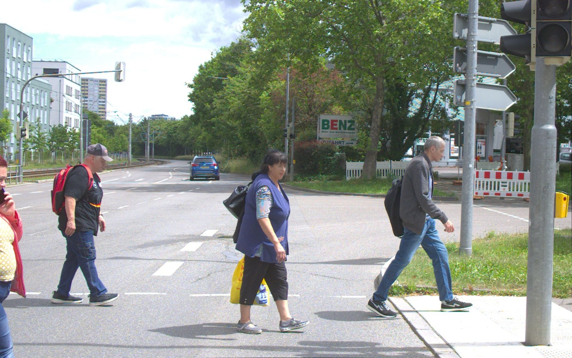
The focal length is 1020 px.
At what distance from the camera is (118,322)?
9387 mm

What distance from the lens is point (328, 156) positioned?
53403mm

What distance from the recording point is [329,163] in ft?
177

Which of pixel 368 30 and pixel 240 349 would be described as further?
pixel 368 30

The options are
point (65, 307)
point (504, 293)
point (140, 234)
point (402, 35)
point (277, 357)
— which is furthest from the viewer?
point (402, 35)

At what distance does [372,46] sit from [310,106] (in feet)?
54.1

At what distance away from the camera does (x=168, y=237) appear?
1815cm

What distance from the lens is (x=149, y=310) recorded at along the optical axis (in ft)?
33.6

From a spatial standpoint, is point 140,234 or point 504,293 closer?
point 504,293

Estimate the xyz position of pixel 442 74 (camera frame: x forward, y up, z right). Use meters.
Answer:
(43.29, 4.23, 6.72)

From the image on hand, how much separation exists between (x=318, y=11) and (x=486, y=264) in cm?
3101

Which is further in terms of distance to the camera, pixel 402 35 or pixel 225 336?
pixel 402 35

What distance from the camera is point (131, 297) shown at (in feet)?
35.7

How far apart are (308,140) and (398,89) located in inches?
219

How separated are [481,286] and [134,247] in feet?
22.0

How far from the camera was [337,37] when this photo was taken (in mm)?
47210

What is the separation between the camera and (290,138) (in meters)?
59.2

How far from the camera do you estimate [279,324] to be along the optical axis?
8.80 m

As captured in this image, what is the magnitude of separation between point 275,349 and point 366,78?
138 ft

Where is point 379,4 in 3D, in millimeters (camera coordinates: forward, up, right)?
(49199, 8153, 4619)

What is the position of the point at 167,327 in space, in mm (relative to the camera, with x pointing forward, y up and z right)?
(9241, -1364, -1054)

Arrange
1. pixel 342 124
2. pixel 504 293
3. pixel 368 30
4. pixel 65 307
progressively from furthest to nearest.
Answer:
pixel 342 124 → pixel 368 30 → pixel 504 293 → pixel 65 307

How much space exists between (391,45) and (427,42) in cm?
246
